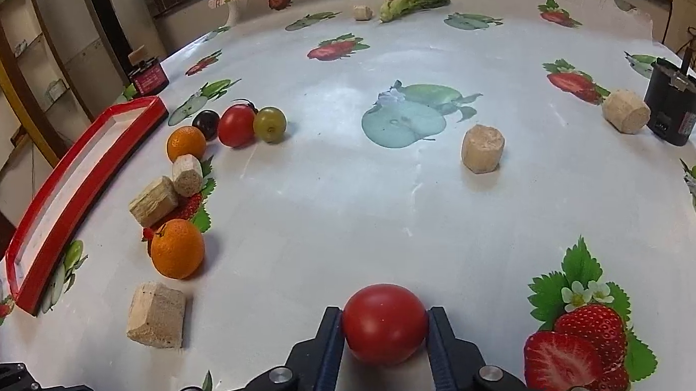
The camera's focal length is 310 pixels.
Would a ruler show the red tomato located at (385, 322) as wider than 0.8 inches?
A) No
B) Yes
-> B)
Now determine: the red tomato located at (385, 322) or the small red box located at (148, 79), which is farther from the camera?
A) the red tomato
B) the small red box
-> B)
